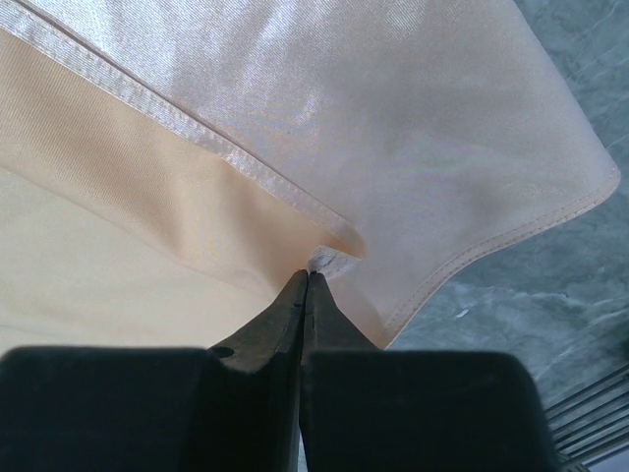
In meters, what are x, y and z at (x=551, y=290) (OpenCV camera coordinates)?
(0.123, 0.030, 0.206)

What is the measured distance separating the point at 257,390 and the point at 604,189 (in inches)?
6.73

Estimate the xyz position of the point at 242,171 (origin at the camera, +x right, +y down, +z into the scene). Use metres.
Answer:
(-0.030, -0.024, 0.148)

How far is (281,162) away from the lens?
148mm

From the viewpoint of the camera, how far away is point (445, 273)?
180mm

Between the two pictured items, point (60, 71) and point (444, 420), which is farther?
point (60, 71)

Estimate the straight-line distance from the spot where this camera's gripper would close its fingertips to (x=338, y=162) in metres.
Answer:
0.048

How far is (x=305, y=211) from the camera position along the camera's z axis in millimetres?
161

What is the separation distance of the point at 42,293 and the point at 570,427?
0.374 metres

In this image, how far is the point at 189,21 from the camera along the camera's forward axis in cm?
11.5

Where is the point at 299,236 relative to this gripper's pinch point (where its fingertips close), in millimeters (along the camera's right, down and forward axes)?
(-4, -17, 17)

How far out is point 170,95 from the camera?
12.8 cm

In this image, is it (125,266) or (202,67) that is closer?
(202,67)

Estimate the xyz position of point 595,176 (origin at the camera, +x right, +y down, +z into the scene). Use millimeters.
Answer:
(110, -23, 155)

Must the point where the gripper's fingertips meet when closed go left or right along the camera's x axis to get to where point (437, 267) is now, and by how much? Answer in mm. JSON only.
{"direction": "right", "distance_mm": 59}

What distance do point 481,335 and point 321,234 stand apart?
12.3cm

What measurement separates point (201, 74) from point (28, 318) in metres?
0.145

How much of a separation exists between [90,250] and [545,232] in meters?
0.205

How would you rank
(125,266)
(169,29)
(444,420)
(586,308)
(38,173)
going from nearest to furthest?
(444,420) < (169,29) < (38,173) < (125,266) < (586,308)

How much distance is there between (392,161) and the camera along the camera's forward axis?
15.1 centimetres

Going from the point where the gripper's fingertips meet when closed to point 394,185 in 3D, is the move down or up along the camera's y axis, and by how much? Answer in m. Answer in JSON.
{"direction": "up", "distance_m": 0.038}

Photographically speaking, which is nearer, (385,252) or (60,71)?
(60,71)

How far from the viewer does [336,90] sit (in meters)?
0.133

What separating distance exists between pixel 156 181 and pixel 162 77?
38mm

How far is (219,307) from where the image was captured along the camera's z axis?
19.0 centimetres

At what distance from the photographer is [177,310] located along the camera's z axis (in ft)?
0.621

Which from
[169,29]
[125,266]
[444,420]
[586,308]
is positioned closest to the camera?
[444,420]
